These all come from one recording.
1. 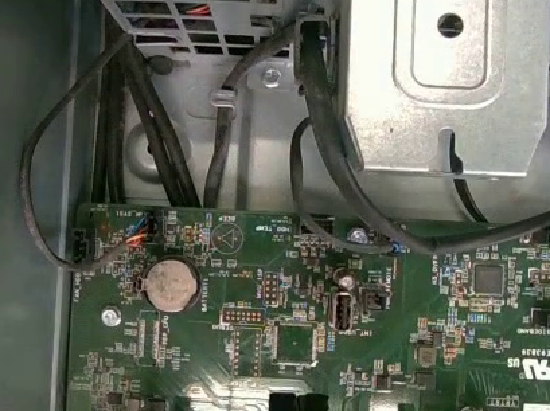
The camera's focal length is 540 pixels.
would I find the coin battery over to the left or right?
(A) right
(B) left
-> B
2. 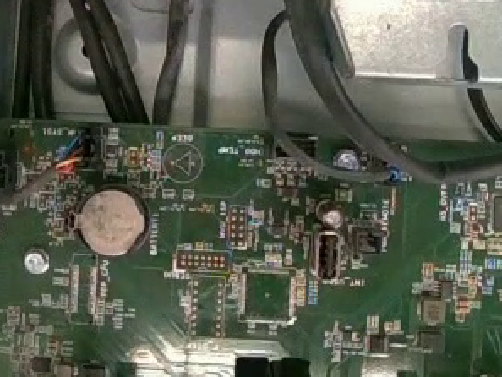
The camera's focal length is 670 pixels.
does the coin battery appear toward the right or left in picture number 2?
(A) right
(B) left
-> B
